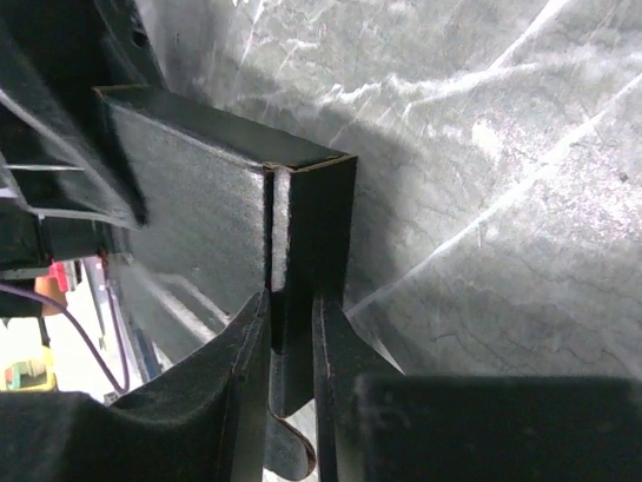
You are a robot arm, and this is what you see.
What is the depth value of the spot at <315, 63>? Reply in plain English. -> 0.15m, roughly.
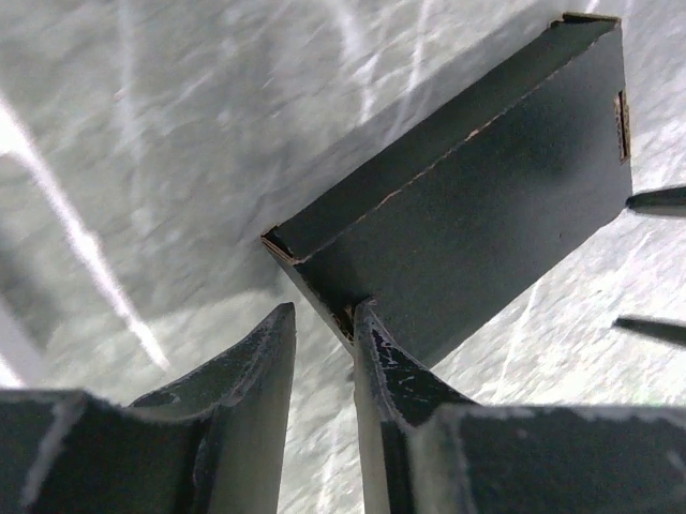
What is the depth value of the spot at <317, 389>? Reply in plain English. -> 0.19m, roughly.
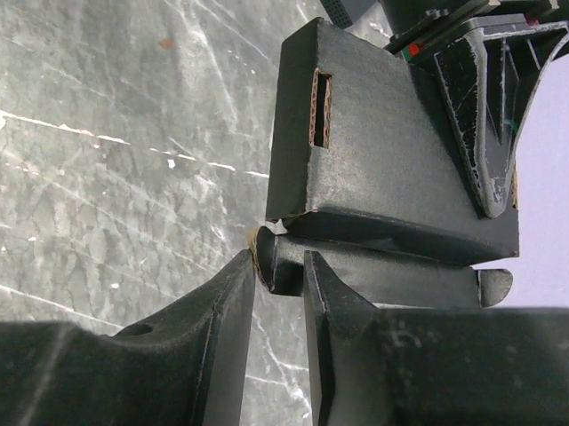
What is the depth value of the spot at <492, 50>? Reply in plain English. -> 0.17m, roughly.
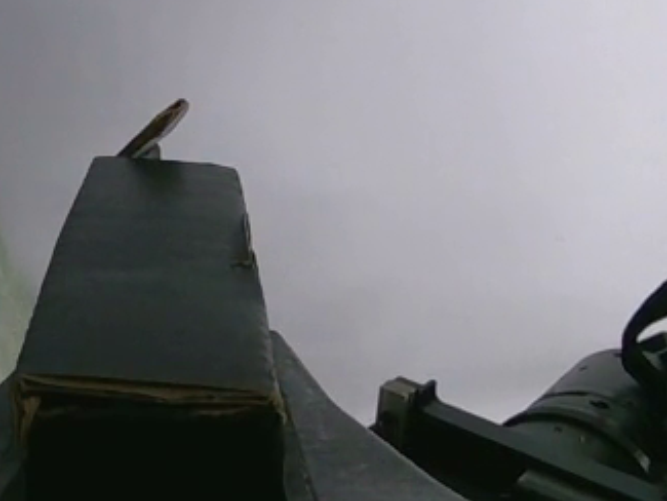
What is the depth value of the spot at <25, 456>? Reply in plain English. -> 0.09m, roughly.
